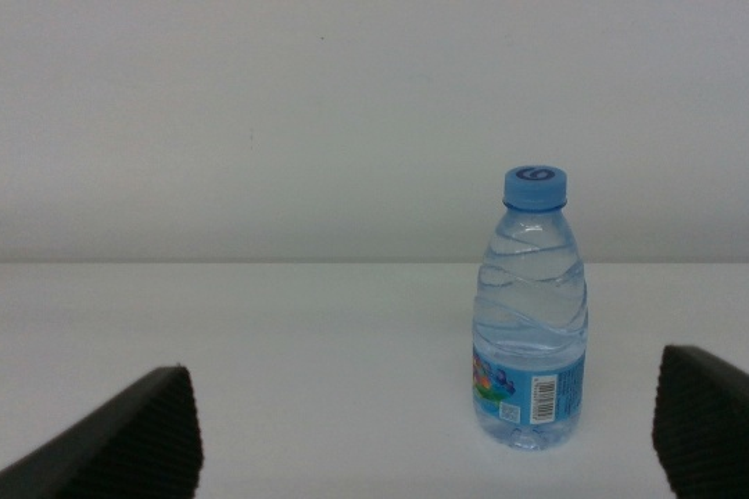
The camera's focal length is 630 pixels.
Query: The bottle sideways from the fingers: how far, in m? Reply in plain English.
Result: Lining my fingers up with the bottle takes a sideways move of 0.061 m to the right.
Query: What is the projected distance from the fingertips to the bottle along the approach direction, in m? Reply in plain English.
Result: The along-axis distance from the fingertips to the bottle works out to 0.205 m.
